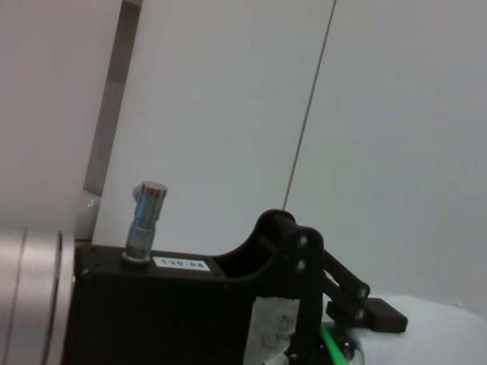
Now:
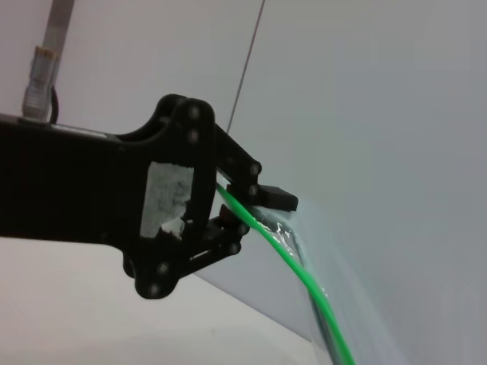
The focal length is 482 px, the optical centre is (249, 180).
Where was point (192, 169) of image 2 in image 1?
[297, 300]
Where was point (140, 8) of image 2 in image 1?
[196, 63]
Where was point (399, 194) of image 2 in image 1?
[486, 255]
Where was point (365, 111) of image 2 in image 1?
[440, 164]
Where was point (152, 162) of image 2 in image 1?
[257, 298]
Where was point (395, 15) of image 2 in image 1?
[468, 63]
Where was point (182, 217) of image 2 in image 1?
[285, 352]
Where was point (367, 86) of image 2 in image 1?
[441, 138]
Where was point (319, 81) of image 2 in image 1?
[387, 133]
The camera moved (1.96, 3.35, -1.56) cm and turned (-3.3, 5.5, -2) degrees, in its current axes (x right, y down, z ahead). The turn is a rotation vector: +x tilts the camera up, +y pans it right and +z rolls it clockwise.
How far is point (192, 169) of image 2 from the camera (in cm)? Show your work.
Match in image 1: (297, 300)
Lens distortion: small
Without the rotation = (297, 300) rotated by (3.3, -5.5, 2) degrees = (247, 271)
Parallax in y = 271 − 169 = 102 px
Pixels from centre = 271 − 180 = 91 px
Depth = (focal length × move down − pixels from centre × move ahead) ÷ parallax = (482 × 3.35 − 91 × (-1.56)) ÷ 102 = (1614.7 − (-141.96)) ÷ 102 = 1756.66 ÷ 102 = 17.2 cm
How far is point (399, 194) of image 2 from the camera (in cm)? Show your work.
Match in image 1: (486, 255)
Lens distortion: small
Without the rotation = (486, 255) rotated by (3.3, -5.5, 2) degrees = (427, 231)
Parallax in y = 231 − 194 = 37 px
Pixels from centre = 231 − 180 = 51 px
Depth = (focal length × move down − pixels from centre × move ahead) ÷ parallax = (482 × 3.35 − 51 × (-1.56)) ÷ 37 = (1614.7 − (-79.56)) ÷ 37 = 1694.26 ÷ 37 = 45.8 cm
